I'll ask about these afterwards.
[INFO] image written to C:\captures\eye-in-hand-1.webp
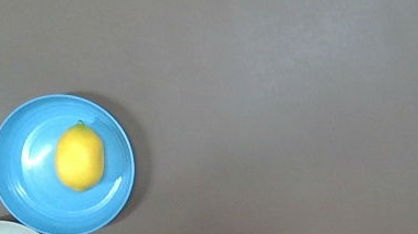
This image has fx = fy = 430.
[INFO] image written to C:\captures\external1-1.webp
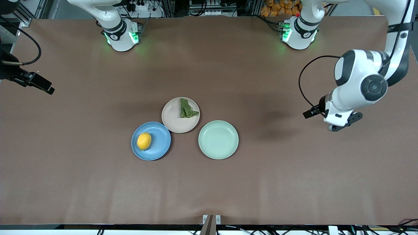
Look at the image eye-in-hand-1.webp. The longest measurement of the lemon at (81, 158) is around 9 cm.
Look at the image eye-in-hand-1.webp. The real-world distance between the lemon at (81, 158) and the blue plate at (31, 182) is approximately 12 cm.
